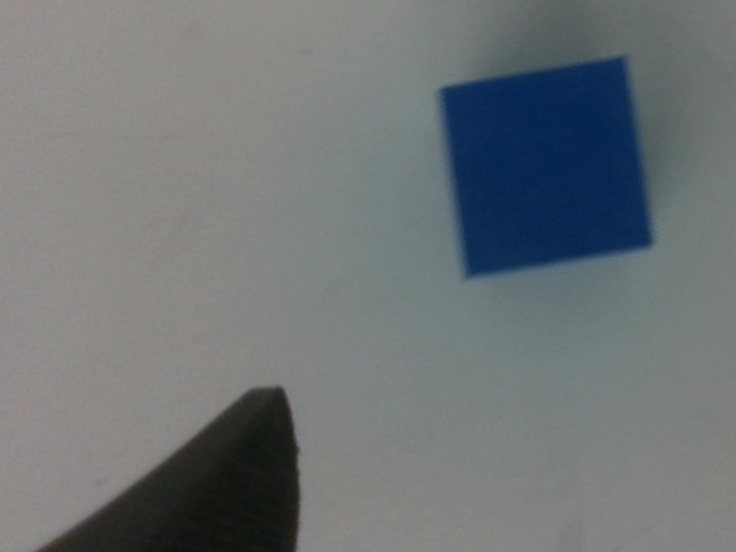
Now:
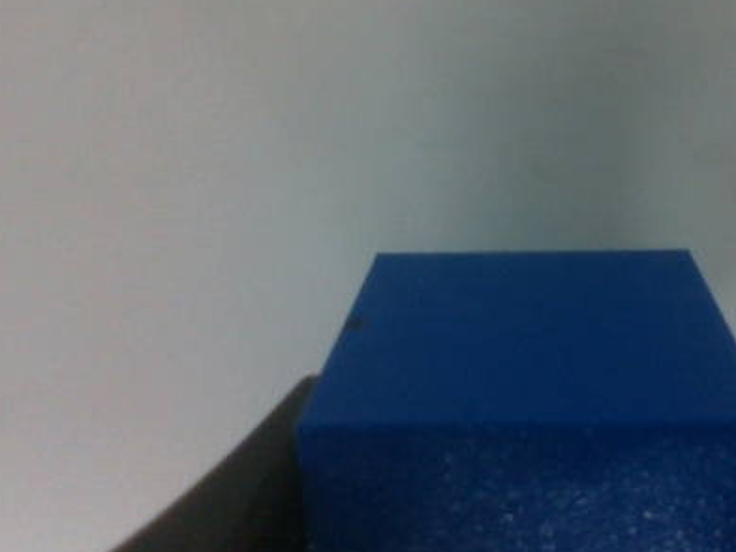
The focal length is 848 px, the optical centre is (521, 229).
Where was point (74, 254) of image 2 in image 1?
[381, 178]
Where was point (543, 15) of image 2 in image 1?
out of view
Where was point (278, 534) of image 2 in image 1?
on the gripper
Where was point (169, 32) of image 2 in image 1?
[428, 42]
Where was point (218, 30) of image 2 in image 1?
[453, 36]
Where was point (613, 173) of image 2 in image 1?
[688, 84]
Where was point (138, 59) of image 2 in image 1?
[412, 59]
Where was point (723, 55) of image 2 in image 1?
out of view
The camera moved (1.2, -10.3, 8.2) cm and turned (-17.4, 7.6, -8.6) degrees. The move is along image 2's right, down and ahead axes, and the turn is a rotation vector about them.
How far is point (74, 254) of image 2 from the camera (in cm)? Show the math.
In image 1: (381, 178)
Lens distortion: small
Without the rotation = (381, 178) rotated by (17.4, -7.6, 8.6) degrees = (278, -132)
Shift in y = -132 - 254 = -386 px
Pixels from centre = -132 - 229 = -361 px
Depth = (focal length * move down - pixels from centre * move ahead) / shift = (848 * (-10.3) - (-361) * 8.2) / (-386) = (-8734.4 - (-2960.2)) / (-386) = -5774.2 / (-386) = 15.0 cm
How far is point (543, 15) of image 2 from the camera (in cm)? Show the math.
In image 1: out of view, so can't triangulate
Estimated depth: about 14.7 cm
